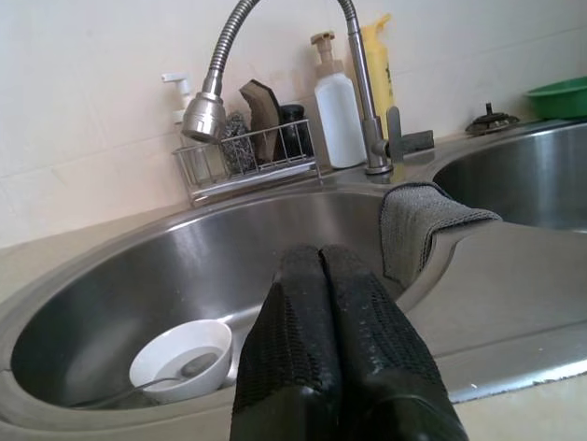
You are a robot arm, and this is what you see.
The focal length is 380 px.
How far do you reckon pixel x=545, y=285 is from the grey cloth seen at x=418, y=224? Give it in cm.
13.4 centimeters.

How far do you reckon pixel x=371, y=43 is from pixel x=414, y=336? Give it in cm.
55.4 centimeters.

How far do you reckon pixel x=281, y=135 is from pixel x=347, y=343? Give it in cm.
49.4 centimeters.

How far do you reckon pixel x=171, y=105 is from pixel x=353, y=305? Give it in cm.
58.1 centimeters.

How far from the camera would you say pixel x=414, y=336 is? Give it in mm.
65 millimeters.

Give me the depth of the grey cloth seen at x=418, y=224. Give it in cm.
32.5 centimeters.

